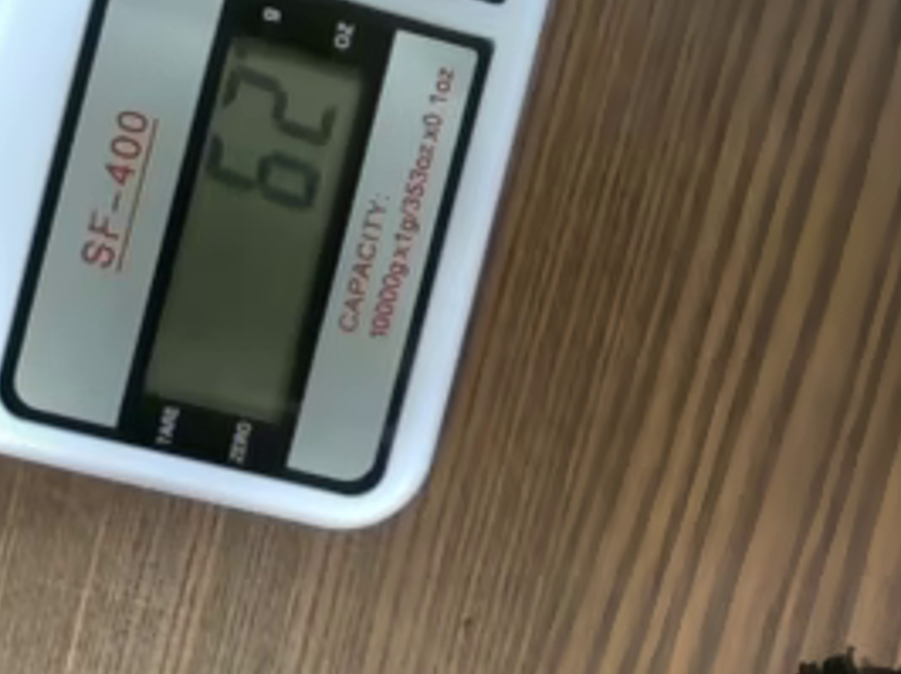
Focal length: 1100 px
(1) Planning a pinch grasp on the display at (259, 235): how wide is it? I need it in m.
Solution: 0.020
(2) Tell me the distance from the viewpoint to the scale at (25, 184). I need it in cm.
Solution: 15.0
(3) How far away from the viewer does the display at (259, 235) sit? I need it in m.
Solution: 0.154
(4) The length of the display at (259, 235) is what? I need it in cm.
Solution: 5.1
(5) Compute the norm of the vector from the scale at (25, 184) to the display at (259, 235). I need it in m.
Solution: 0.033
